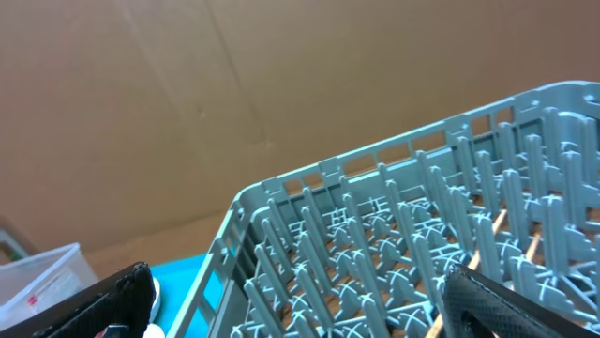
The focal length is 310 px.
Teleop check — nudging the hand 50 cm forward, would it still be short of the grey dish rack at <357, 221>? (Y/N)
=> N
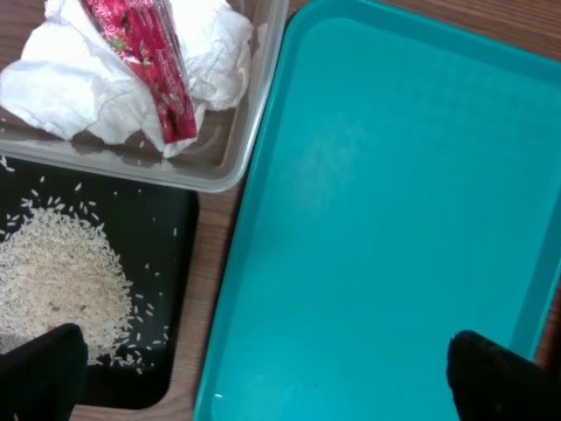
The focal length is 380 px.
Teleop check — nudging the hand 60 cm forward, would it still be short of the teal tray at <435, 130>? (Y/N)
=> N
